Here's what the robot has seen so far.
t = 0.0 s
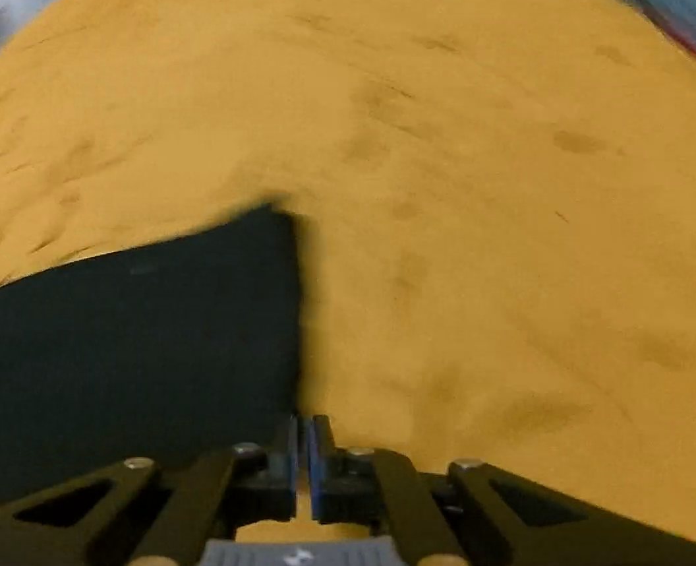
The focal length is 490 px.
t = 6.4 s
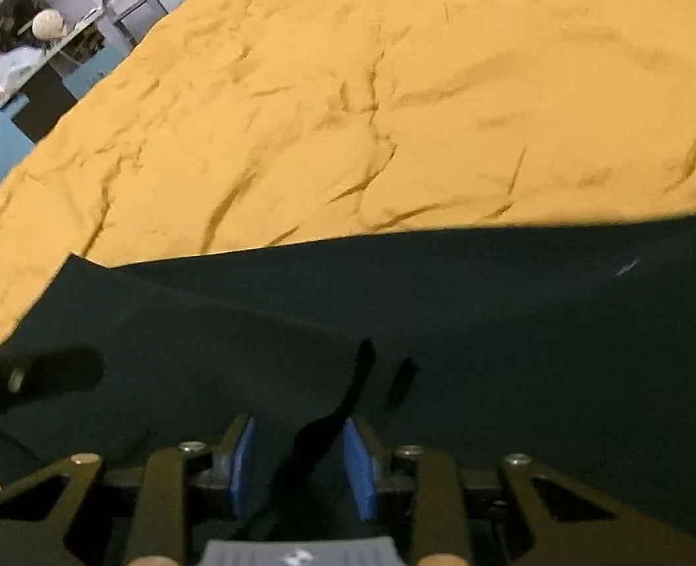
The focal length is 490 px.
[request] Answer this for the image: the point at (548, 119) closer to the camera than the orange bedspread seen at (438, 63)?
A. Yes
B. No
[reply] A
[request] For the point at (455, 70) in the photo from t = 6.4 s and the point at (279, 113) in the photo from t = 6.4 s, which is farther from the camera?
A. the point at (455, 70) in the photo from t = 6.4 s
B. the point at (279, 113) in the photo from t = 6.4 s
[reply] B
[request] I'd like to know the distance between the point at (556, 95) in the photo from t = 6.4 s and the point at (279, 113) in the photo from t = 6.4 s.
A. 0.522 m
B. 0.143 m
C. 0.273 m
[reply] C
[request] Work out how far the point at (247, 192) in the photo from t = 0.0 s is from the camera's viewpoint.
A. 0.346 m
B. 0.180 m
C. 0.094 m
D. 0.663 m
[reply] A
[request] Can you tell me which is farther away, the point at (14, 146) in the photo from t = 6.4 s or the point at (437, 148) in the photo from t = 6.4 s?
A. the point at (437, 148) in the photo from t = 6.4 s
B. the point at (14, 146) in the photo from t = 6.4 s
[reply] B
